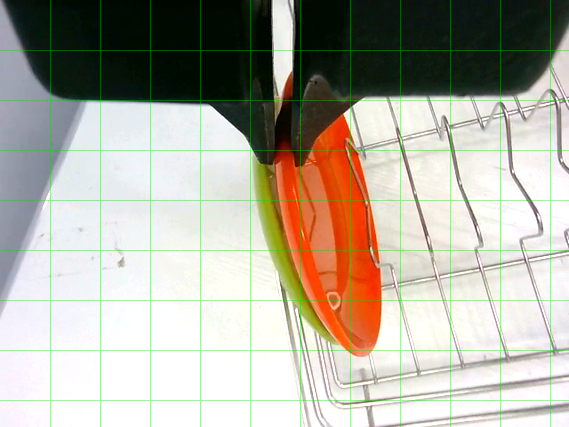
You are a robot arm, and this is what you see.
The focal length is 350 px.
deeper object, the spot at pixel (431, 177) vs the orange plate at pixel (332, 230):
spot at pixel (431, 177)
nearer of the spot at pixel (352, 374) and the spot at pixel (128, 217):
spot at pixel (352, 374)
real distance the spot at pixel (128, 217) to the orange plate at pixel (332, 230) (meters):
0.22
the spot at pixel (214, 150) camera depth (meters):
0.33
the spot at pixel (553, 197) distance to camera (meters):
0.27
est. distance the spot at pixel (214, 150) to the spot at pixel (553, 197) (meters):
0.28
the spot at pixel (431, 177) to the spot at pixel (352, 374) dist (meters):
0.17
